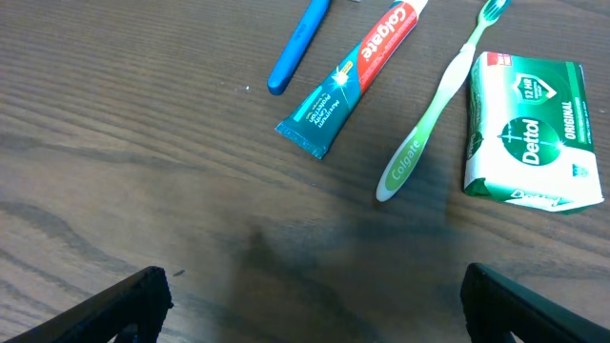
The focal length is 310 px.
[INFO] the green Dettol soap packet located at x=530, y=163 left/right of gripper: right
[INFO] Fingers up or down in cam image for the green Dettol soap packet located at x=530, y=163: up
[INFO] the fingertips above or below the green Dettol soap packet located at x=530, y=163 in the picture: below
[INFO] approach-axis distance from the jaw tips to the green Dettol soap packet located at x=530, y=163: 66 mm
